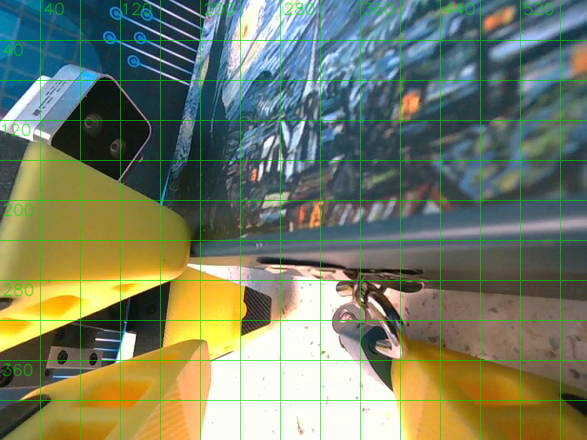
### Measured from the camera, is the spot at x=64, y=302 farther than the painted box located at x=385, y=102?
yes

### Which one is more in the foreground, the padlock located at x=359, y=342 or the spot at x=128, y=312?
padlock located at x=359, y=342

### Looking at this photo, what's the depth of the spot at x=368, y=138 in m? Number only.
0.04

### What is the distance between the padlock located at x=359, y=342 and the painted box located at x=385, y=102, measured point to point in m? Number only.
0.08

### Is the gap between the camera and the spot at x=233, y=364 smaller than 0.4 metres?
yes

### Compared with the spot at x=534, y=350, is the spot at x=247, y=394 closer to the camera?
no

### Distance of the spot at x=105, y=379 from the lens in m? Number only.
0.07

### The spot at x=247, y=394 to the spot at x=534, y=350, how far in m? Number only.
0.16

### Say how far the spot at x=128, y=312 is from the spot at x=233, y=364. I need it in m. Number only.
0.07

